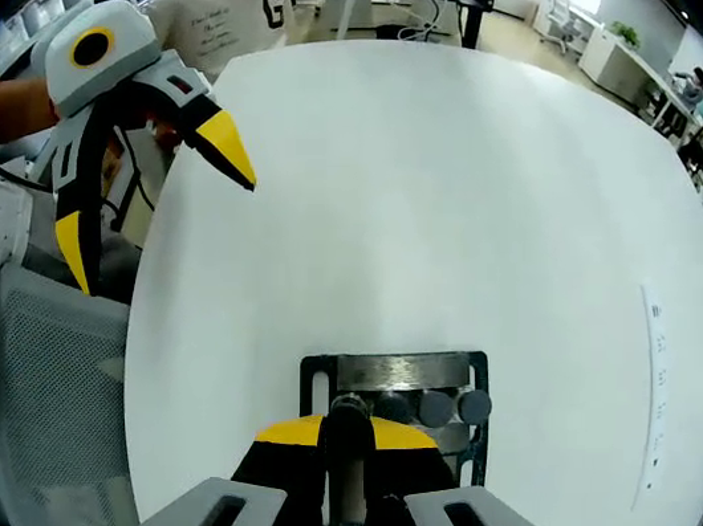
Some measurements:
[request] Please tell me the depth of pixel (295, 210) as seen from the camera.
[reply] Its depth is about 24.5 centimetres.
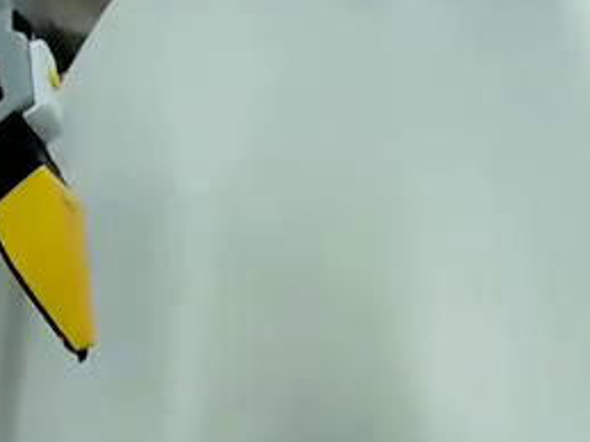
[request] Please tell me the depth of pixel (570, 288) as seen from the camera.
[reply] Its depth is about 20.2 centimetres.
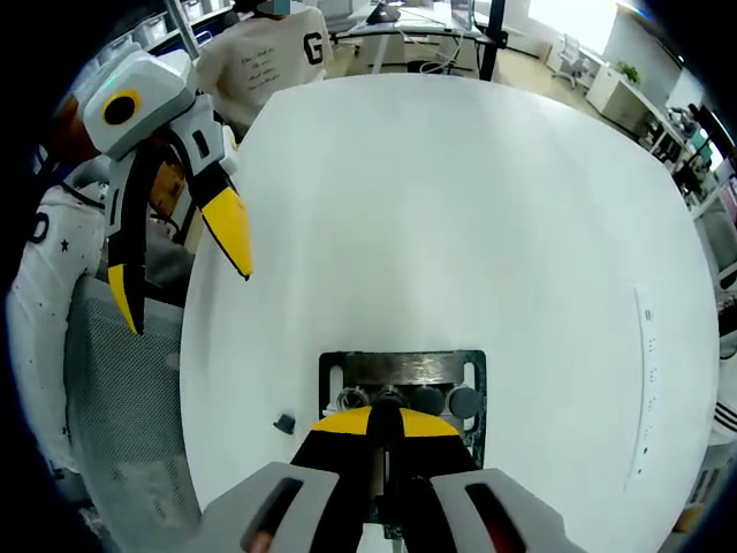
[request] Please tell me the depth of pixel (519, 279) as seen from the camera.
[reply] Its depth is about 20.8 centimetres.
